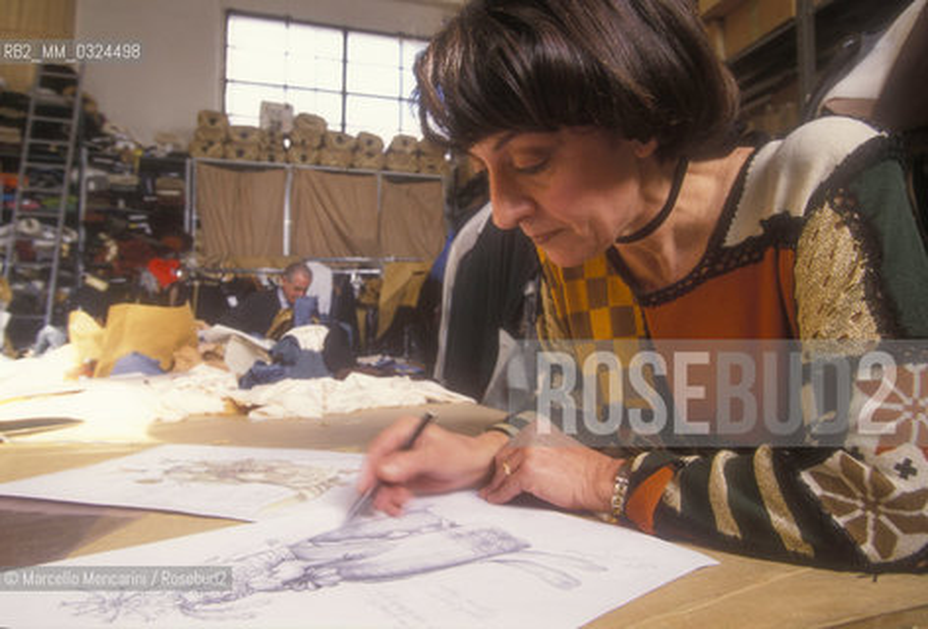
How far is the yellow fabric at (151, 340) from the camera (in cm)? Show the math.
Edges: (100, 340), (197, 340)
Real span: about 25.7 cm
Span in pixels = 197 - 100 = 97 px
Focal length: about 590 px
Distance = focal length * real span / span in pixels = 590 * 25.7 / 97 = 156.3 cm
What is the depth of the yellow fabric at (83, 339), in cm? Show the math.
Edges: (81, 309), (81, 363)
Real span: about 14.1 cm
Span in pixels = 363 - 309 = 54 px
Distance = focal length * real span / span in pixels = 590 * 14.1 / 54 = 154.1 cm
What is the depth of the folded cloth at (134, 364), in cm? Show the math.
Edges: (110, 372), (165, 372)
Real span: about 13.5 cm
Span in pixels = 165 - 110 = 55 px
Distance = focal length * real span / span in pixels = 590 * 13.5 / 55 = 144.8 cm
